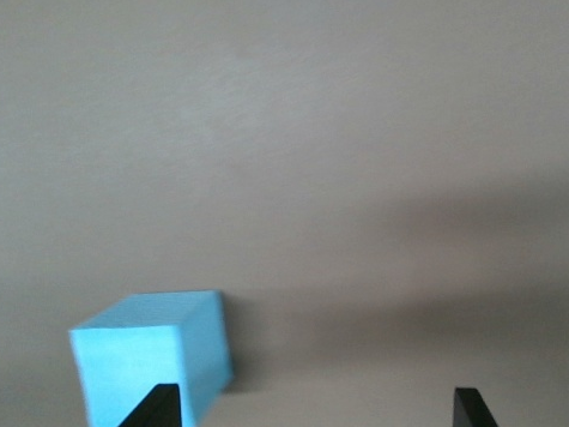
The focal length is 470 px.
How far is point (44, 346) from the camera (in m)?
0.309
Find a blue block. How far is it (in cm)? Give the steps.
Position in the image: (155, 338)
Endpoints: (80, 373), (228, 352)
Apparent size = √((228 - 80)² + (373 - 352)²) = 149 px
True size ≈ 8.2 cm
Depth = focal length × true size / apparent size = 470 × 8.2 / 149 = 25.9 cm
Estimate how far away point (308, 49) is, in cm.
26.5
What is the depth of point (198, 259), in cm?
29.1
